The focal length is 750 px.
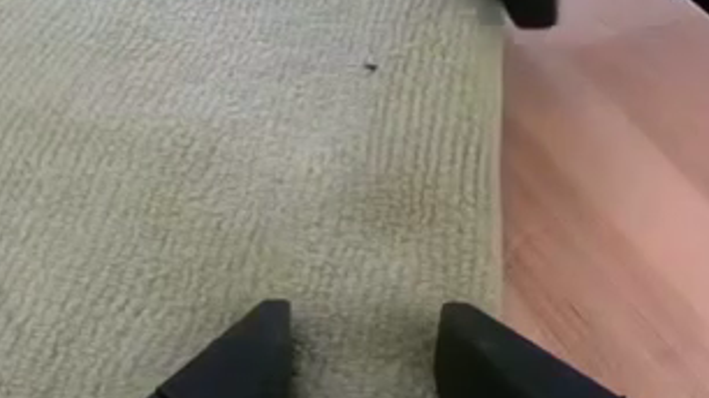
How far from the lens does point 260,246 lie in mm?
120

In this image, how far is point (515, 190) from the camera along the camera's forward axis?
0.452 feet

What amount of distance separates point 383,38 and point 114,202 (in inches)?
2.46

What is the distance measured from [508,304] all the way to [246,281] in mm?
42

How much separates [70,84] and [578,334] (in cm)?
10.0

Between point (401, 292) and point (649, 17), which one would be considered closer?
point (401, 292)

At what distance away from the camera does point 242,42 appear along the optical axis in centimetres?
14.8

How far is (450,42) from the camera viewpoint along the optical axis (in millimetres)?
151

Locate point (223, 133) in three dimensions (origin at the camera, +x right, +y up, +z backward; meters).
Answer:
(-0.024, 0.012, -0.133)

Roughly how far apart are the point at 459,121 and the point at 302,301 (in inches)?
1.86

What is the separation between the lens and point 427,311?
0.116 m

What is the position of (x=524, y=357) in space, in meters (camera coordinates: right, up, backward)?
(0.019, -0.018, -0.085)

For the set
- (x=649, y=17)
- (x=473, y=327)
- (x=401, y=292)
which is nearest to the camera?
(x=473, y=327)

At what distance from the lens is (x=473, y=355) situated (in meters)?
0.087

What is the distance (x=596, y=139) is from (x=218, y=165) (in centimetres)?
7.3

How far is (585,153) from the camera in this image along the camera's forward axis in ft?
0.480

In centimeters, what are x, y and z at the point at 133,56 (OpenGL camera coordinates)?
(-4.3, 2.8, -14.3)

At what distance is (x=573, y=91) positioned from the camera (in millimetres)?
157

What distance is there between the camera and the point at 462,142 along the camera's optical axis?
136 millimetres

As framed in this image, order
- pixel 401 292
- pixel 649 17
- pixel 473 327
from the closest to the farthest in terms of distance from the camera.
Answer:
1. pixel 473 327
2. pixel 401 292
3. pixel 649 17

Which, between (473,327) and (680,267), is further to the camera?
(680,267)

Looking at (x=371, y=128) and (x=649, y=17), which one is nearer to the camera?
(x=371, y=128)

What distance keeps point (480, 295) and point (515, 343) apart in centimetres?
3.0
